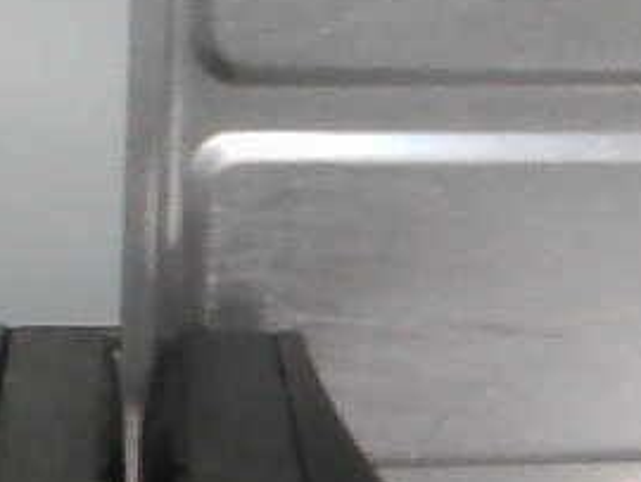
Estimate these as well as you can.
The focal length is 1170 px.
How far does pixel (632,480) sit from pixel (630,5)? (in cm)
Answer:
Around 5.8 cm.
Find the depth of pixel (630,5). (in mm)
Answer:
Its depth is about 131 mm.
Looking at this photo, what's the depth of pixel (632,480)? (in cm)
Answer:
Approximately 15.3 cm.
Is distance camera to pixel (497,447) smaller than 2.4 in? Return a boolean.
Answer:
False
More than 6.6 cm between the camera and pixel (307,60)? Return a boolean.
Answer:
True
